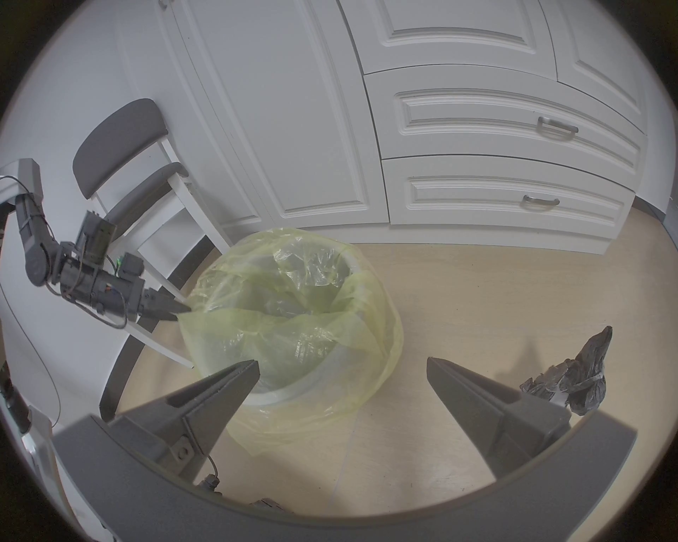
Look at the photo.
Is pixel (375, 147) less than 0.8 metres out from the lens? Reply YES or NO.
YES

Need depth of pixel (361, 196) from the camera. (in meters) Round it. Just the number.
0.46

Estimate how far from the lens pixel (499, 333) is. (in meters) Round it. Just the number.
0.29

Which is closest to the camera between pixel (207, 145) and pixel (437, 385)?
pixel (437, 385)

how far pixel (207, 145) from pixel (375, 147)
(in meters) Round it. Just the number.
0.52

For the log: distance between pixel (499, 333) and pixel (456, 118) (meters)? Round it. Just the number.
0.44

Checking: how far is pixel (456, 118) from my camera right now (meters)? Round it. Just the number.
0.25

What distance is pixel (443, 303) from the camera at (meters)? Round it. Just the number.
0.38

